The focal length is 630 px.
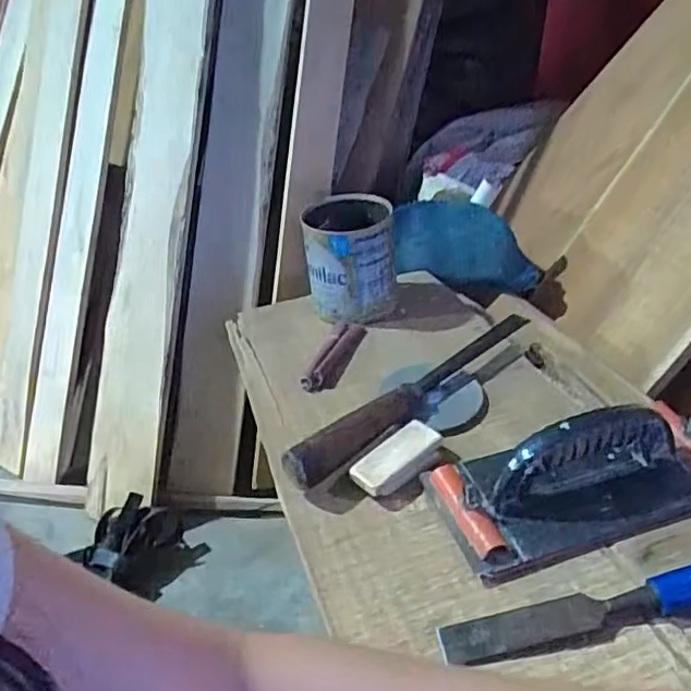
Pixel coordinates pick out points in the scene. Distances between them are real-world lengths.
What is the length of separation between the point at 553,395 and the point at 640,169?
0.360 metres

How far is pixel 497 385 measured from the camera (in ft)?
2.000

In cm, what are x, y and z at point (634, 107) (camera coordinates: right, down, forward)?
(38.6, -31.8, 84.5)

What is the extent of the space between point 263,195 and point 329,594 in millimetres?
627

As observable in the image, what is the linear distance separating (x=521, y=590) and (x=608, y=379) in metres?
0.266

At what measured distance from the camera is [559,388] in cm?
59.3

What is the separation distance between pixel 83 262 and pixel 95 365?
0.537 ft

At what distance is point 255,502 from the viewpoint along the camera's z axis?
91.5 cm

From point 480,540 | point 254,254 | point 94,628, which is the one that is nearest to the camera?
point 94,628

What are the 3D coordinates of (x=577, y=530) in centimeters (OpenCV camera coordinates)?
(16.4, 13.1, 44.9)

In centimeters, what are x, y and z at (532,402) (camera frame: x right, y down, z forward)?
(17.4, 5.3, 58.8)

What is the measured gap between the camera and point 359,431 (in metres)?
0.526

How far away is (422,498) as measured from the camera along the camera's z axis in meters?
0.493

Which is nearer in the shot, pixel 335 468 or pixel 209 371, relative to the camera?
pixel 335 468

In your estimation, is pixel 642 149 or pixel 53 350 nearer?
pixel 642 149

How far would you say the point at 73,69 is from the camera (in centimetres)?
93.0

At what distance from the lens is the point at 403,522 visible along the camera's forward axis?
0.479 m

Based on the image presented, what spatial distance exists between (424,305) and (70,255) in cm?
56.8

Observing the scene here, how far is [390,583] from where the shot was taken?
437 millimetres

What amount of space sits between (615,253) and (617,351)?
0.430 feet

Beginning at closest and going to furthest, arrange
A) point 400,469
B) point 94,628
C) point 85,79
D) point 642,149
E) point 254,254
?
point 94,628 → point 400,469 → point 642,149 → point 85,79 → point 254,254

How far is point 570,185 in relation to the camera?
2.930 feet

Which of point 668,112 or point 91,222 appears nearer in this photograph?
point 668,112
